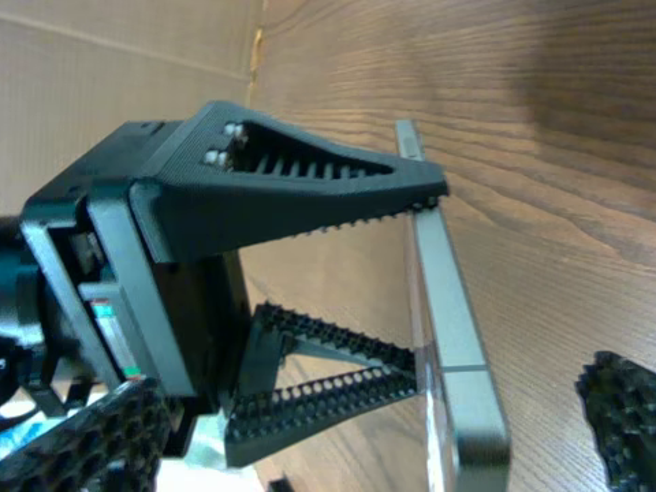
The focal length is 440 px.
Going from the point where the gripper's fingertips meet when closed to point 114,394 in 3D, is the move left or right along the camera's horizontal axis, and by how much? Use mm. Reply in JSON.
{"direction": "left", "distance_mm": 47}

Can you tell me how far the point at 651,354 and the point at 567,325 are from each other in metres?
0.045

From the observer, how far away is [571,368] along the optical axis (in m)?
0.241

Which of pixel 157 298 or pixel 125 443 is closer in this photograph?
pixel 125 443

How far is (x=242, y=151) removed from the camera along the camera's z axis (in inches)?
5.23

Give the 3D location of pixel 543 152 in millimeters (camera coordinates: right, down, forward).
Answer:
(134, -58, 267)

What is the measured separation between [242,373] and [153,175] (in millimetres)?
101

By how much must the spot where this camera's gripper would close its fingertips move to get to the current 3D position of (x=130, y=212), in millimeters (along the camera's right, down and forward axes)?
(-48, -42, 2)

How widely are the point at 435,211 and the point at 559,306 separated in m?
0.174

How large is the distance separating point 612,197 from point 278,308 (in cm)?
18.5

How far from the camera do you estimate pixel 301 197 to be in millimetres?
108

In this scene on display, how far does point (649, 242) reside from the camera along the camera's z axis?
209 millimetres

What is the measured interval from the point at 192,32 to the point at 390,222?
53.5cm

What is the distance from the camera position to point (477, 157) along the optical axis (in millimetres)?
314

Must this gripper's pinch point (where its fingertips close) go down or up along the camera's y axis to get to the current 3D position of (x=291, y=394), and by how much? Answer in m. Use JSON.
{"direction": "down", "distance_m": 0.021}

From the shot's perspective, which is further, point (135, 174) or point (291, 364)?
point (291, 364)

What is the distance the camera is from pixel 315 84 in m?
0.564

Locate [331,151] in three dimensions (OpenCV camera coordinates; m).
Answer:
(0.001, -0.028, 0.132)

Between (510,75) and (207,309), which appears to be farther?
(510,75)

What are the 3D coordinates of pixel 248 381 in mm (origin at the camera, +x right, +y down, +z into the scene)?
(-30, 52, 172)

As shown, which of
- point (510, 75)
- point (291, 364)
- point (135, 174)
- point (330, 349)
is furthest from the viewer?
point (291, 364)

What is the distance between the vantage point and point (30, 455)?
6.9 centimetres

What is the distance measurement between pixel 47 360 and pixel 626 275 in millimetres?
250

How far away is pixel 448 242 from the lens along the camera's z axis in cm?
10.6

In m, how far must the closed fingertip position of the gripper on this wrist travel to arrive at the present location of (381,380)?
0.074

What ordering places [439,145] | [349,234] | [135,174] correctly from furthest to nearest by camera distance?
[349,234] → [439,145] → [135,174]

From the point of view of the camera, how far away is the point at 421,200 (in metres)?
0.121
